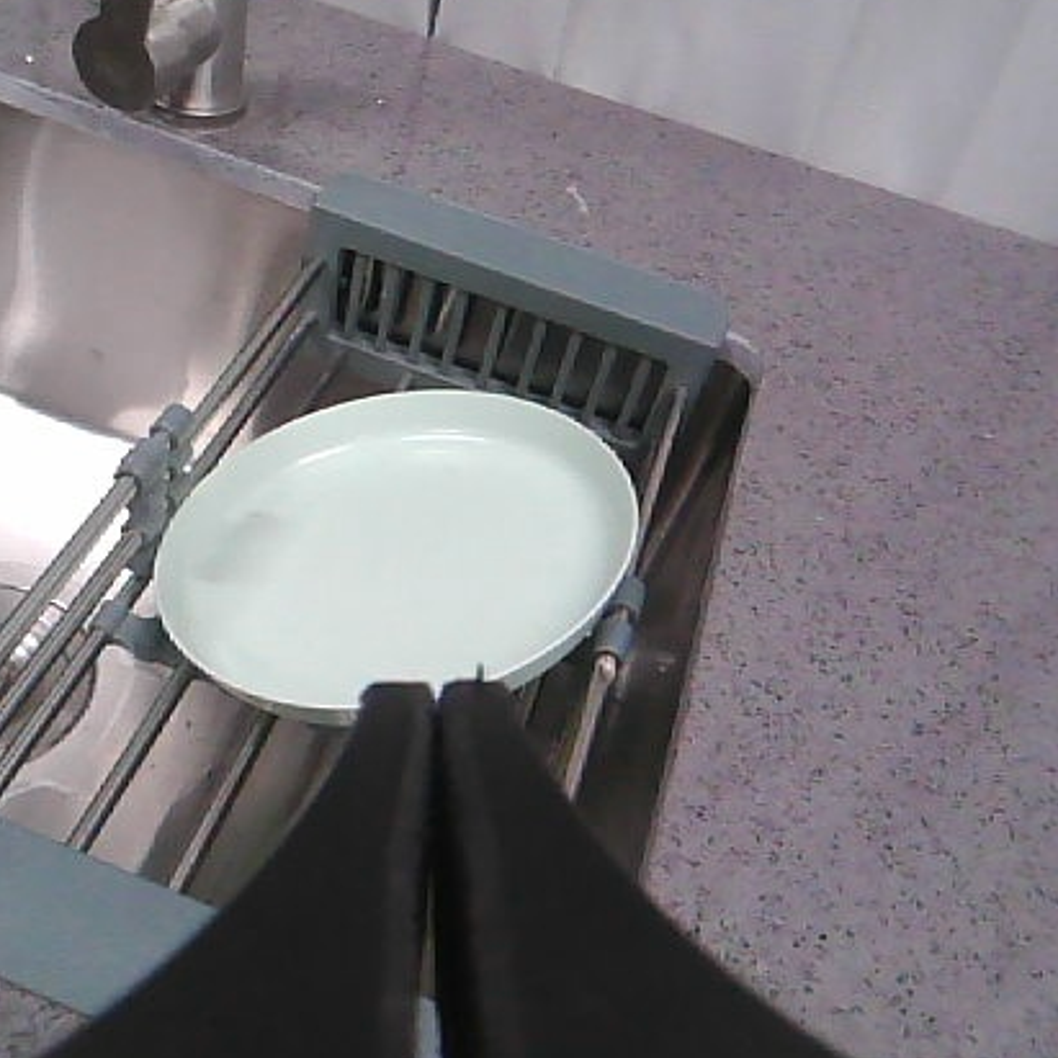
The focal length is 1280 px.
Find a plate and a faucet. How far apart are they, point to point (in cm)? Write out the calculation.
Plate: at (433, 536), depth ≈ 50.2 cm
Faucet: at (166, 45), depth ≈ 53.9 cm
Offset across the image ≈ 23.3 cm
Depth offset = 53.9 − 50.2 = 3.7 cm
Straight-line distance = √(offset across the image² + depth offset²) = √(23.3² + 3.7²) = 23.6 cm
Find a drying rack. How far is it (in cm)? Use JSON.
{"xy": [410, 292], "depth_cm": 58.8}
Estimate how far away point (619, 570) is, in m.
0.44
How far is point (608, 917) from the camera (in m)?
0.08
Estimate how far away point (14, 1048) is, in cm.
29.7
